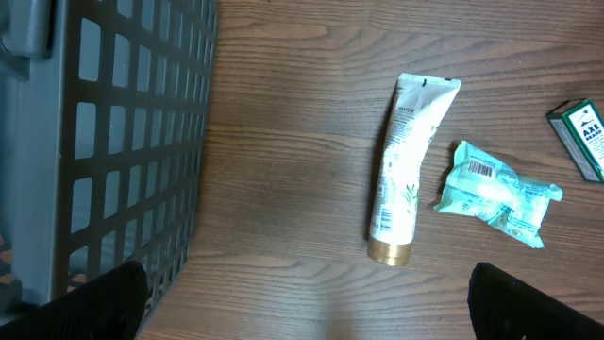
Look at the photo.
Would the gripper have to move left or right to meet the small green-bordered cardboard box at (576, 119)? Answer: Right.
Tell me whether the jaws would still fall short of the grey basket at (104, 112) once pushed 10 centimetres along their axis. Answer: No.
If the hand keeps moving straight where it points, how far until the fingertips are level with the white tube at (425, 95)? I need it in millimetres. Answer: 240 millimetres.
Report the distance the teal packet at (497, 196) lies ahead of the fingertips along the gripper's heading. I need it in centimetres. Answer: 21 centimetres.
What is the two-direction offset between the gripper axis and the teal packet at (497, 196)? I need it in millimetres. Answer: 206 millimetres to the right and 94 millimetres down.
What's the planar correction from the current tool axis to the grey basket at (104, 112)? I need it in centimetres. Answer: 10 centimetres to the left and 3 centimetres up.
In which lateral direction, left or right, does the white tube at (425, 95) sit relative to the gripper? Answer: Right.
